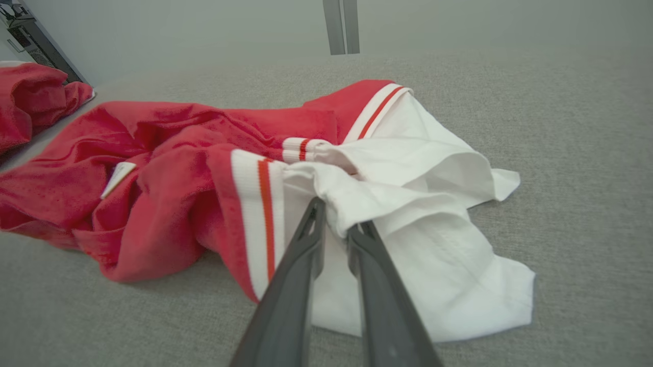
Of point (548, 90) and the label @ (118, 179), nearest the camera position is the label @ (118, 179).
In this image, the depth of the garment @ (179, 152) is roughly 0.119 m.
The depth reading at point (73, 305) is 0.160 m.
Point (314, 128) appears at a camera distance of 0.170 m.
